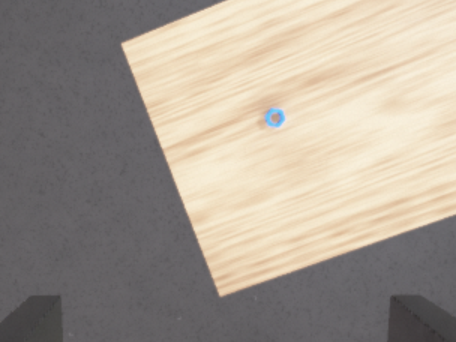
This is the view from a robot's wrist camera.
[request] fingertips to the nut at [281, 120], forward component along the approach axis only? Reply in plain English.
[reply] About 273 millimeters, forward only.
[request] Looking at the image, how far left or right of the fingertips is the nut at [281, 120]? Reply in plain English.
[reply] For the nut at [281, 120]: 69 millimeters to the right.
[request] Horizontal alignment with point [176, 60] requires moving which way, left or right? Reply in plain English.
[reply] My answer: left.
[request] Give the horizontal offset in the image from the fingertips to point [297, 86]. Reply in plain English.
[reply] That's 84 millimeters to the right.
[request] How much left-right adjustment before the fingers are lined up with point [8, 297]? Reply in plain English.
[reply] For point [8, 297]: 192 millimeters to the left.
